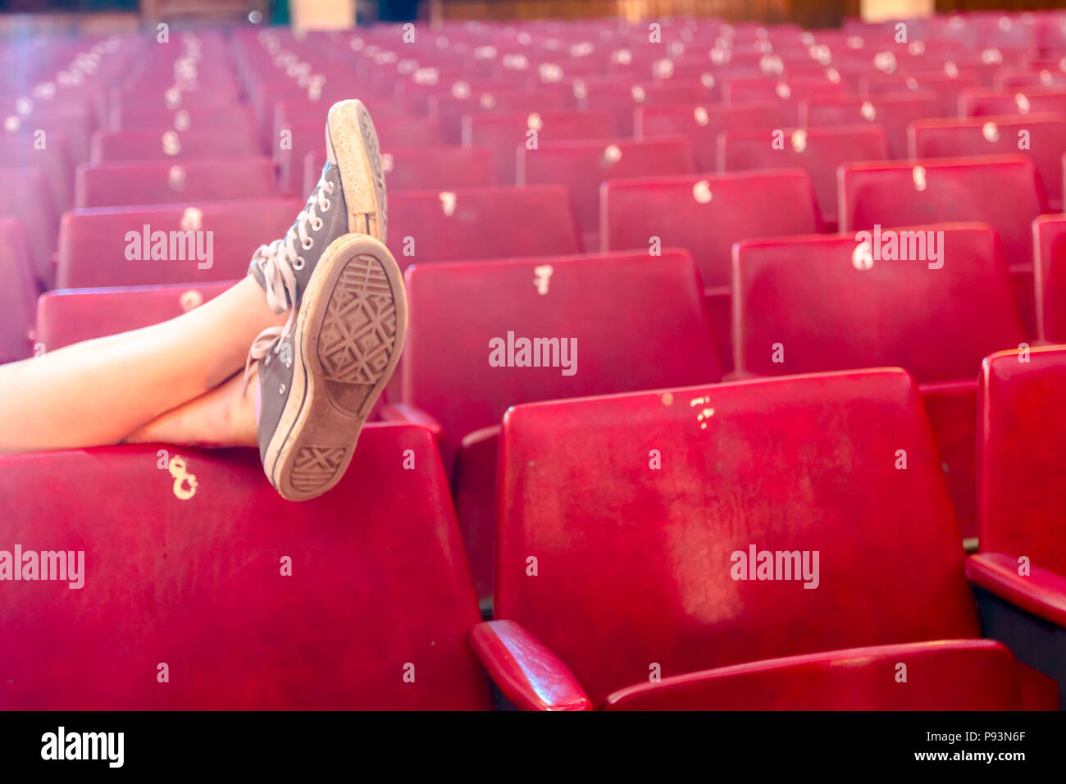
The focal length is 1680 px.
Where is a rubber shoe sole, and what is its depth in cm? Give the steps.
Position in the image: (338, 365)
Edge pixels: (295, 499), (374, 241)
Size in the image = √((374 − 295)² + (499 − 241)²) = 270 px
Physical size ≈ 25.0 cm
Depth = focal length × physical size ÷ size in the image = 1680 × 25.0 ÷ 270 = 155.6 cm
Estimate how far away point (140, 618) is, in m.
1.530
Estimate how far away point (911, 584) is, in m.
1.699
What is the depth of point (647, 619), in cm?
165.6
